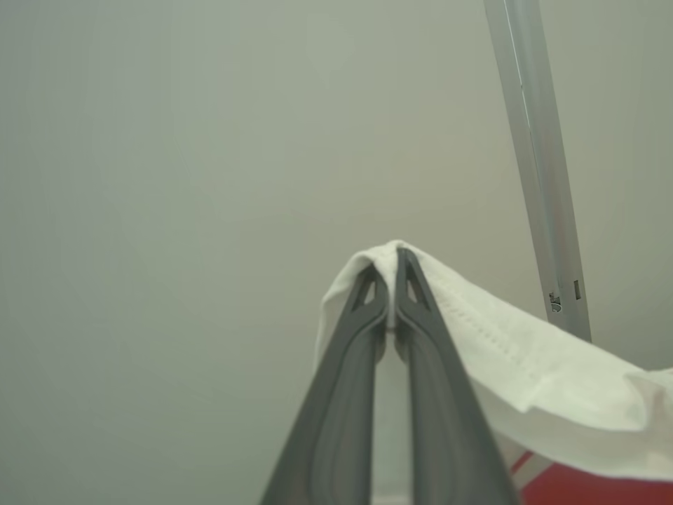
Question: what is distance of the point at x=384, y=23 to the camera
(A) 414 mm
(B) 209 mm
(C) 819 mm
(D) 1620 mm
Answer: (A) 414 mm

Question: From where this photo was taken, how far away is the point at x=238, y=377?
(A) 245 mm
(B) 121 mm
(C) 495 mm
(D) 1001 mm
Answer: (C) 495 mm

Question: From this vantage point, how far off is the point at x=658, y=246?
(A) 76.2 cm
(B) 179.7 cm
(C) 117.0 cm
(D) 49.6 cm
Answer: (D) 49.6 cm

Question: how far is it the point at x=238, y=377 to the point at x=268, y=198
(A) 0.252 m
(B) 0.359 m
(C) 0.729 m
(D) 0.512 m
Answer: (A) 0.252 m

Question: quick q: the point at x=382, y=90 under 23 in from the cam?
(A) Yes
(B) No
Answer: (A) Yes

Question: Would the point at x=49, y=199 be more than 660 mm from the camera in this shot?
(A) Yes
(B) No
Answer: (B) No

